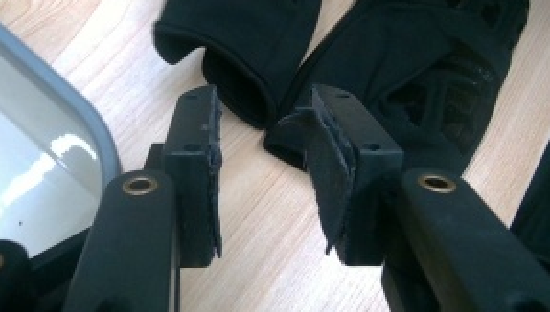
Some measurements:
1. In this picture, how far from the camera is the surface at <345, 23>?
24.4 centimeters
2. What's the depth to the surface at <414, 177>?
8.0 centimeters
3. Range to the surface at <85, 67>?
20.6 centimeters
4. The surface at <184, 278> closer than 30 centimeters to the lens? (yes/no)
Yes
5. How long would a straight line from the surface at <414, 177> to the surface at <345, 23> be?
18.4 centimeters
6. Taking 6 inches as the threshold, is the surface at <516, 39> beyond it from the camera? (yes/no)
Yes
